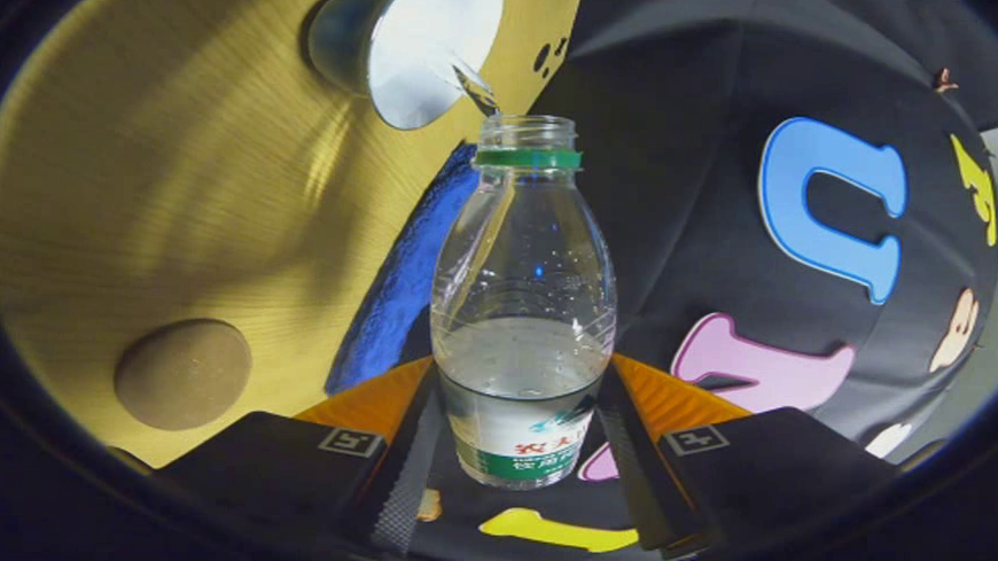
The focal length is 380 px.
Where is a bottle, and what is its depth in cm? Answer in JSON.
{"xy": [525, 277], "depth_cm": 10.5}
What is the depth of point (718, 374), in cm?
44.2
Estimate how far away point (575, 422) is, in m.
0.122
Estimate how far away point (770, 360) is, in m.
0.426
